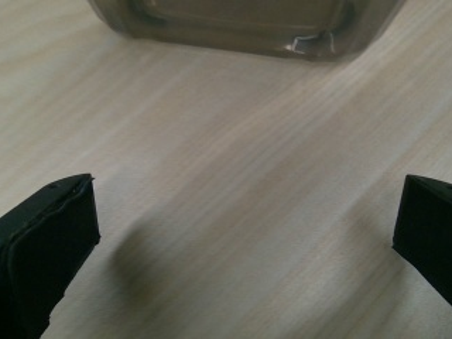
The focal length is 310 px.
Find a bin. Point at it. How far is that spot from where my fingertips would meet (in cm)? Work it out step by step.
Where the fingertips would meet: at (243, 190), depth: about 11.4 cm
Bin: at (250, 24), depth: about 14.1 cm
Forward = object depth - fingertip depth = 14.1 - 11.4 = 2.7 cm
Right of the fingertips: about 0.6 cm
Down from the fingertips: about -7.4 cm
Distance = sqrt(forward^2 + right^2 + down^2) = sqrt(2.7^2 + 0.6^2 + (-7.4)^2) = 7.9 cm
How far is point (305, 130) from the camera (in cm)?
12.1
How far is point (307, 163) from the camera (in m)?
0.116
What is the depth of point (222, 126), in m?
0.124
